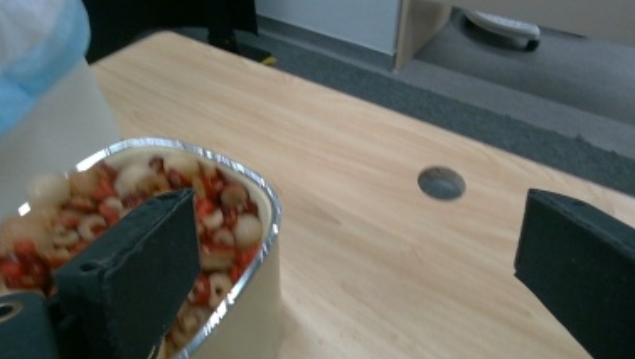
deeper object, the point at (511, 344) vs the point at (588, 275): the point at (511, 344)
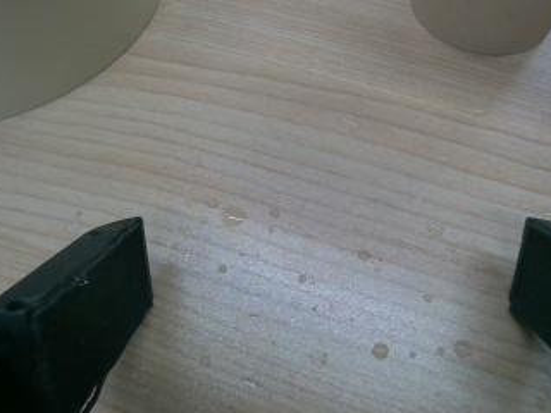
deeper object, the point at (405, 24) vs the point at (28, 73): the point at (405, 24)
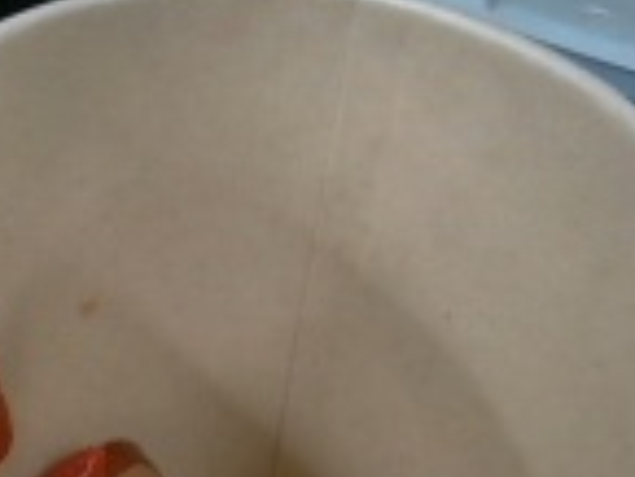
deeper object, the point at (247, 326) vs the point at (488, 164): the point at (247, 326)
